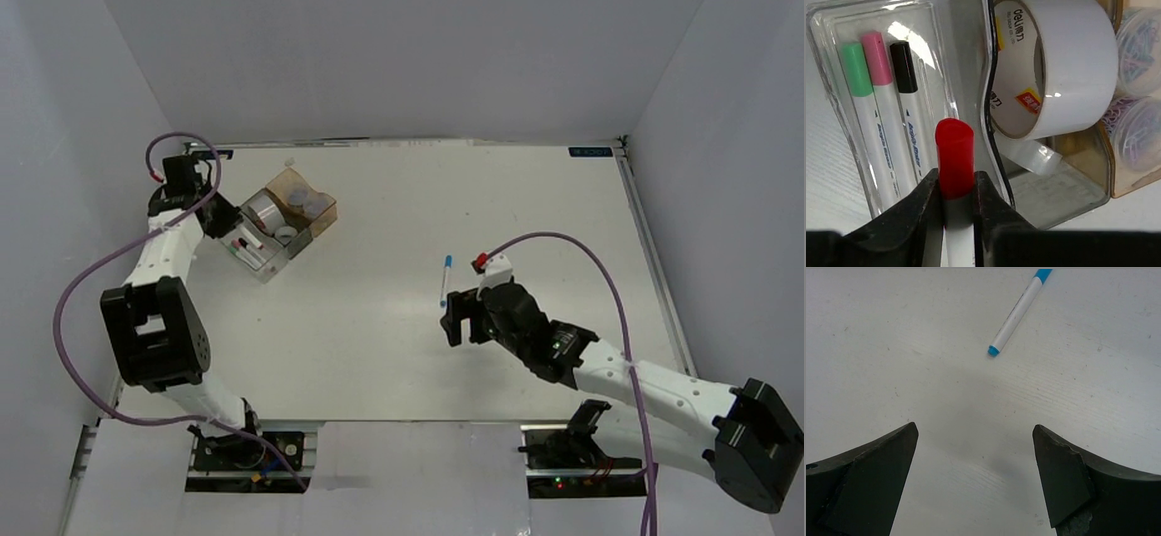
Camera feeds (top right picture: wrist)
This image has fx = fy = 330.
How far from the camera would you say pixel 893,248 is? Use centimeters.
5.7 cm.
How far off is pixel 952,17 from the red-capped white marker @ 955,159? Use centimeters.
13.3 cm.
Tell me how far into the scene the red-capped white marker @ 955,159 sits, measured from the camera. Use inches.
4.2 in.
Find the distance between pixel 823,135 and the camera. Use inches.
8.0 in.
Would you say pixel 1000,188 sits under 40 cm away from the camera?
Yes.
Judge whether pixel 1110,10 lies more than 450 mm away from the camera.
No.
